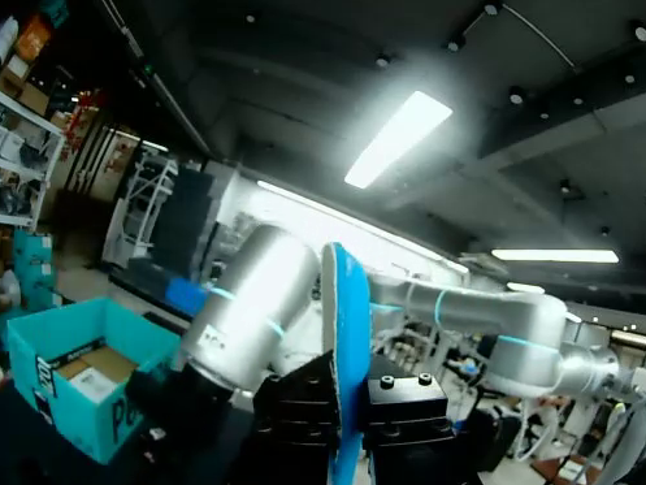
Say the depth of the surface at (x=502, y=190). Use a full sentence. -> The surface at (x=502, y=190) sits 2.76 m from the camera.
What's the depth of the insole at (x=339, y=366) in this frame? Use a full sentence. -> The camera sees the insole at (x=339, y=366) at a depth of 0.09 m.
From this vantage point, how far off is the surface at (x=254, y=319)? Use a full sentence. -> The surface at (x=254, y=319) has a depth from the camera of 0.27 m.
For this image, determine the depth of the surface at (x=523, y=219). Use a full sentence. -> The image puts the surface at (x=523, y=219) at a depth of 3.05 m.
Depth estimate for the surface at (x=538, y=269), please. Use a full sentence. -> The range from the camera to the surface at (x=538, y=269) is 3.89 m.
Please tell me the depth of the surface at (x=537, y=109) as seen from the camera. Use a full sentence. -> The distance between the lens and the surface at (x=537, y=109) is 1.51 m.
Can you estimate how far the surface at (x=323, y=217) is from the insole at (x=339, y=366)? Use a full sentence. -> The 3D distance between the insole at (x=339, y=366) and the surface at (x=323, y=217) comes to 4.92 m.
